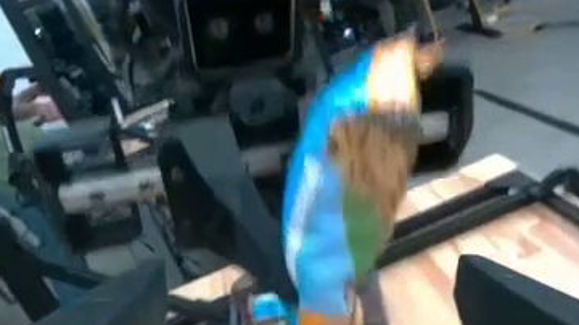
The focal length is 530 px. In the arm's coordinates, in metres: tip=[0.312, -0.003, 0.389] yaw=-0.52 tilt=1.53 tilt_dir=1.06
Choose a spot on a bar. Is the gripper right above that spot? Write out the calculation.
Bar: pixel (344, 214)
Spot straight below the gripper: below the picture
Offset right in the picture ≈ 0.007 m
Offset up in the picture ≈ 0.028 m
Picture right, in the arm's axes = (cos(yaw), sin(yaw)) = (cos(-0.52), sin(-0.52)) = (0.868, -0.497)
Picture up, in the arm's axes = (-sin(yaw), cos(yaw)) = (0.497, 0.868)
Move = offset right × picture right + offset up × picture up = 0.007 × (0.868, -0.497) + 0.028 × (0.497, 0.868) = (0.020, 0.021) m
Target = tip + move = (0.312, -0.003) + (0.020, 0.021) = (0.332, 0.018) m
Distance to move = √(0.020² + 0.021²) = 0.029 m
Lined up (within 0.02 m)? 0.029 ≥ 0.02, so no
